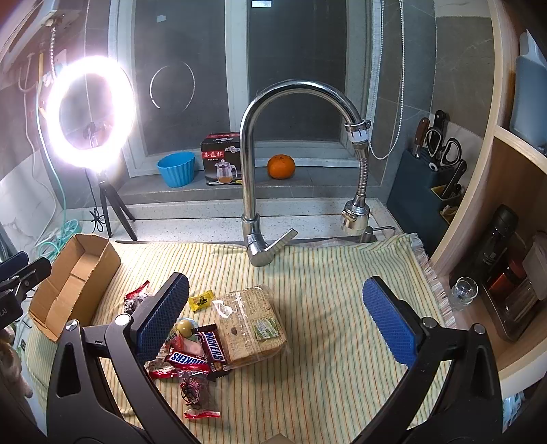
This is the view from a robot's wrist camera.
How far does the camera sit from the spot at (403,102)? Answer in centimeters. 39.0 cm from the camera.
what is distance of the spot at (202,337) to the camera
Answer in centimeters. 25.2 cm.
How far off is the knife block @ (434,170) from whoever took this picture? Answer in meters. Estimated at 0.365 m.
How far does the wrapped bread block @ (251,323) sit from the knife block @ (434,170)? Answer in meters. ~0.476 m
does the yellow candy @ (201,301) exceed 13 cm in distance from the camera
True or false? true
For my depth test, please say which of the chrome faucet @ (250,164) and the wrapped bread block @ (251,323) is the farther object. My answer is the chrome faucet.
